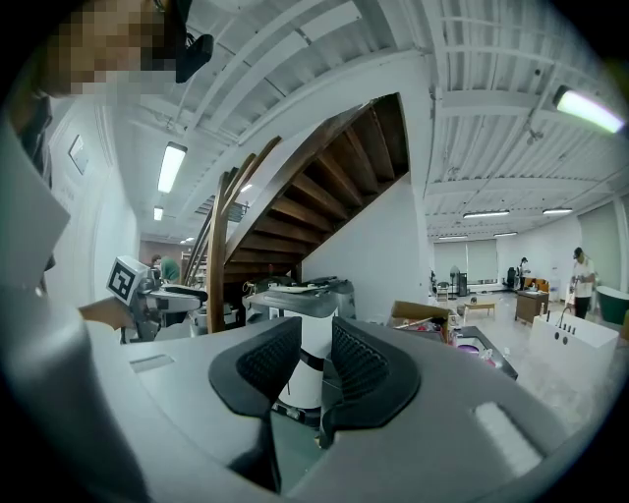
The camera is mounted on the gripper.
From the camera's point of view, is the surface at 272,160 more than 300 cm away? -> no
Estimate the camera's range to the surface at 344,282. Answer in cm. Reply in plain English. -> The range from the camera to the surface at 344,282 is 165.6 cm.
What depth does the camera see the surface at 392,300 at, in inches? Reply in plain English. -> In this image, the depth of the surface at 392,300 is roughly 66.4 in.
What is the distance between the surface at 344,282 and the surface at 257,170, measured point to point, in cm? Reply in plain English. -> The surface at 344,282 and the surface at 257,170 are 155.2 cm apart.
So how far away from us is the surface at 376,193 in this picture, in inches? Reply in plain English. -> From the lens, the surface at 376,193 is about 71.2 in away.
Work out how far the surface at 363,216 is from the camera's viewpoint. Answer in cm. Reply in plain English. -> The surface at 363,216 appears at a camera distance of 194.9 cm.
